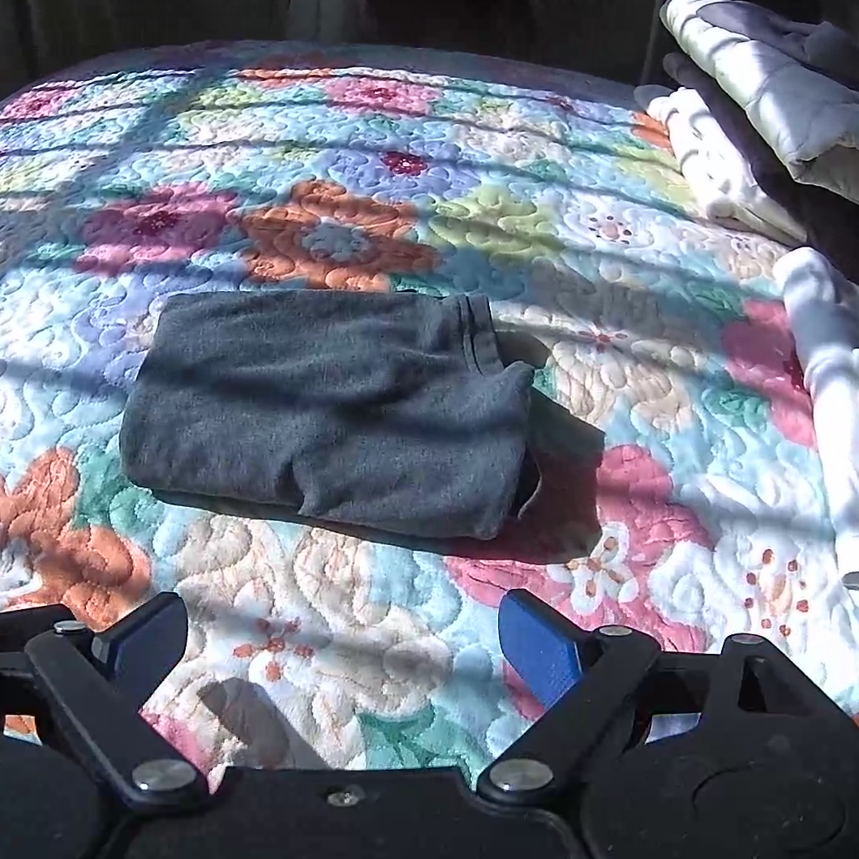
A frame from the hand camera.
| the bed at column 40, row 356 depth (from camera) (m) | 0.411 |
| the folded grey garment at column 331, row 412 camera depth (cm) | 34.5 |
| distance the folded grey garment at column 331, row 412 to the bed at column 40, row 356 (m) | 0.237 |
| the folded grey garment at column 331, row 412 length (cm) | 23.6 |
